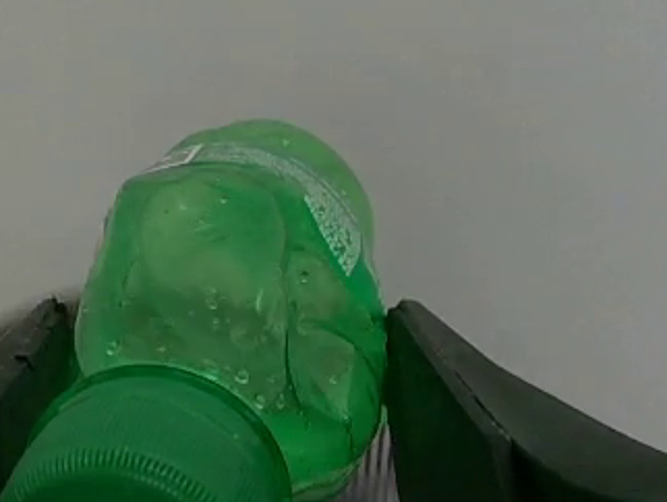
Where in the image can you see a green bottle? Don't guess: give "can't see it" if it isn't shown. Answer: x=235, y=266
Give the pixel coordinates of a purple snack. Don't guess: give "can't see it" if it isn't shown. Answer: can't see it
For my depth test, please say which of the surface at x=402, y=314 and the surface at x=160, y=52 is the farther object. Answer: the surface at x=160, y=52
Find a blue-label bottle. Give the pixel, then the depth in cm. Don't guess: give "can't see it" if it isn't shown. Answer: can't see it
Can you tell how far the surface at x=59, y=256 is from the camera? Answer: about 45.3 cm
